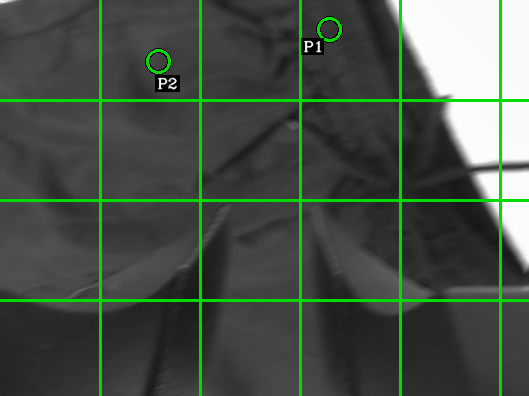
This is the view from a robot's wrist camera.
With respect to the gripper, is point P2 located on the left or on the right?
Left.
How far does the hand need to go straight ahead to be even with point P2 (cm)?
Approximately 12.9 centimeters.
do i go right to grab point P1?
Yes.
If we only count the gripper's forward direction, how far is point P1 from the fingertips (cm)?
Approximately 11.0 centimeters.
